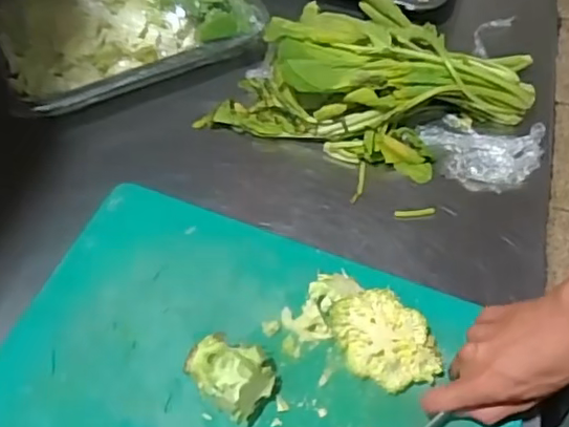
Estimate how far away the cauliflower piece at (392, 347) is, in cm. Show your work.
Endpoints: (360, 289), (404, 390)
Physical size: about 9.5 cm
Size in pixels = sqrt((404 - 360)^2 + (390 - 289)^2) = 110 px
Focal length: about 620 px
Distance = focal length * physical size / size in pixels = 620 * 9.5 / 110 = 53.5 cm
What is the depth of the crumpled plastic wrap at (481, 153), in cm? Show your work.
Endpoints: (418, 137), (545, 148)
Physical size: about 14.1 cm
Size in pixels = sqrt((545 - 418)^2 + (148 - 137)^2) = 127 px
Distance = focal length * physical size / size in pixels = 620 * 14.1 / 127 = 68.8 cm
